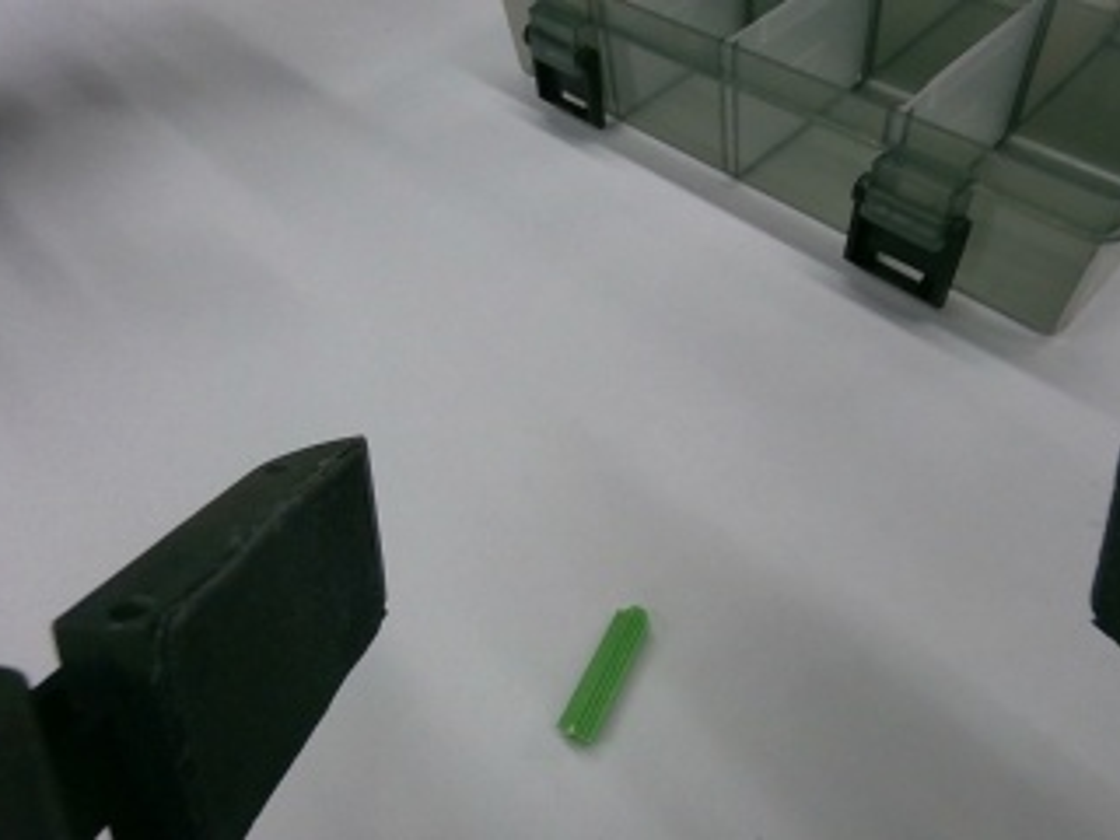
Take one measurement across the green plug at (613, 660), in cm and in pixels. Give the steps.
True span ≈ 2.6 cm
Endpoints: (571, 745), (640, 607)
Span in pixels = √((640 - 571)² + (745 - 607)²) = 154 px
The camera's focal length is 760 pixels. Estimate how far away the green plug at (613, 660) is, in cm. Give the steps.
Depth = focal length · true span / span in pixels = 760 · 2.6 / 154 = 12.8 cm
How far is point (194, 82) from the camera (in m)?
0.280
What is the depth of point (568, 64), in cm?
21.9
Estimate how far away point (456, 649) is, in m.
0.145
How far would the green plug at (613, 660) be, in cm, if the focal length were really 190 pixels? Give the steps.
Depth = focal length · true span / span in pixels = 190 · 2.6 / 154 = 3.2 cm
